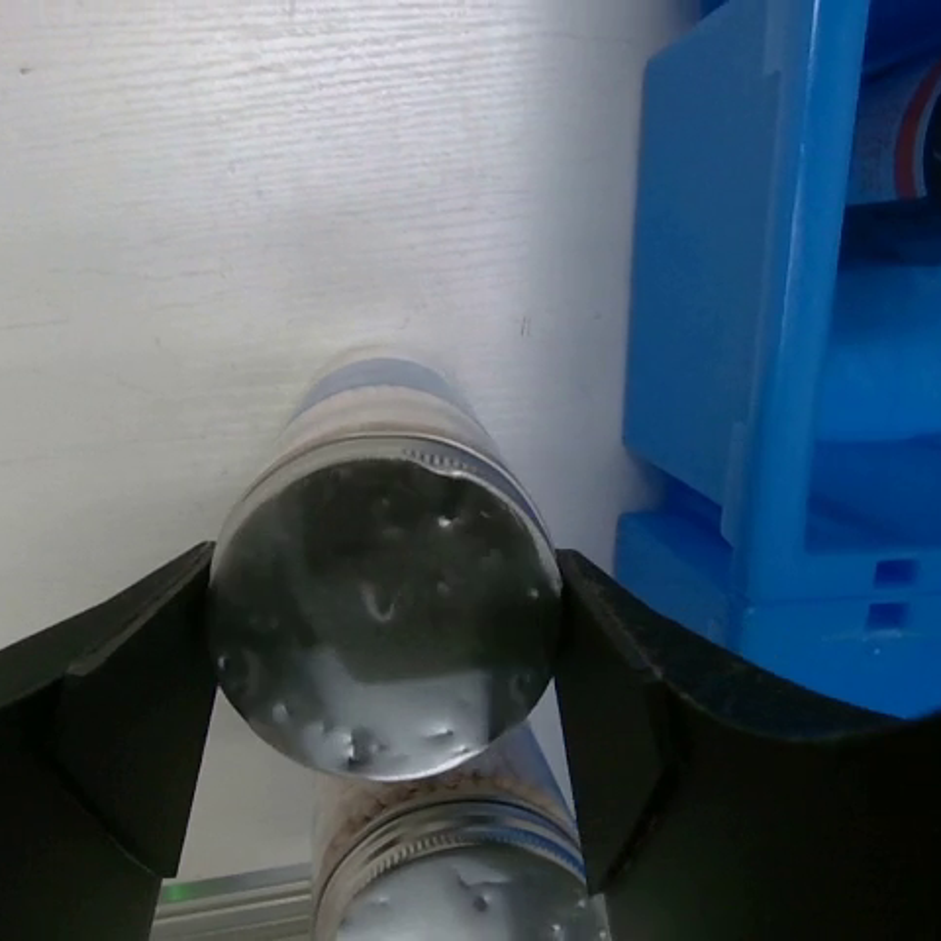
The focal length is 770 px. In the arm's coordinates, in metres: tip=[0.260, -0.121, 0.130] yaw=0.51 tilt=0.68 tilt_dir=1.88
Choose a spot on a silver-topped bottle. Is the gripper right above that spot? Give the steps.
Silver-topped bottle: pixel (385, 608)
Spot straight below the gripper: (386, 564)
Gap right in the picture ≈ -0.004 m
Gap up in the picture ≈ 0.003 m
Picture right, in the arm's axes = (cos(yaw), sin(yaw)) = (cos(0.51), sin(0.51)) = (0.873, 0.488)
Picture up, in the arm's axes = (-sin(yaw), cos(yaw)) = (-0.488, 0.873)
Move = gap right × picture right + gap up × picture up = -0.004 × (0.873, 0.488) + 0.003 × (-0.488, 0.873) = (-0.005, 0.001) m
New position = tip + move = (0.260, -0.121) + (-0.005, 0.001) = (0.255, -0.120) m
Length of the move = √((-0.005)² + 0.001²) = 0.005 m
Lined up (within 0.02 m)? 0.005 < 0.02, so yes
